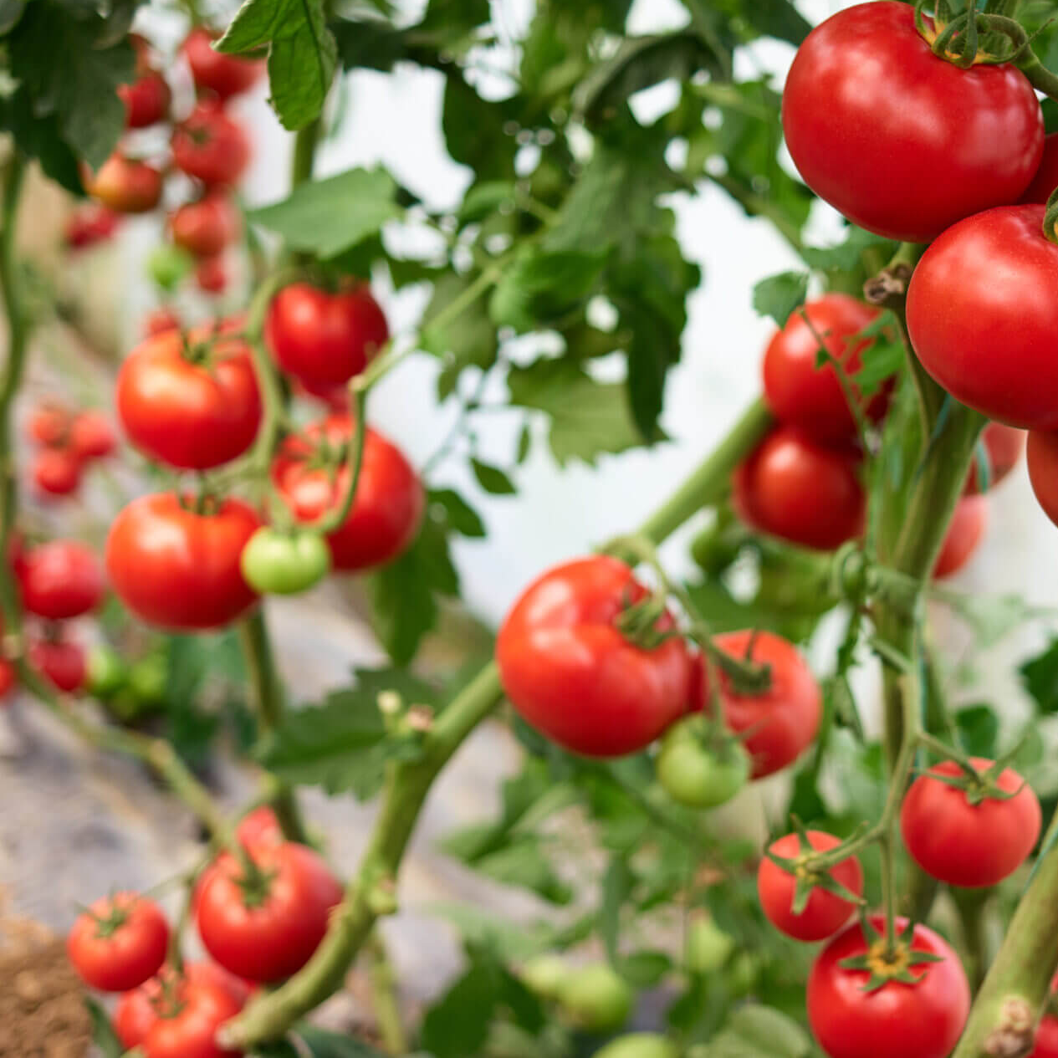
Okay, the tomato cluster at pixel (40, 595) versus the serrated leaf at pixel (333, 212): which one's closer to the camera?
a) the serrated leaf b) the tomato cluster
=> a) the serrated leaf
Based on this photo, what's the distance between the green leaf at pixel (345, 735) and the tomato cluster at pixel (40, 595)?
a) 0.382 metres b) 0.086 metres c) 0.041 metres d) 0.181 metres
=> a) 0.382 metres
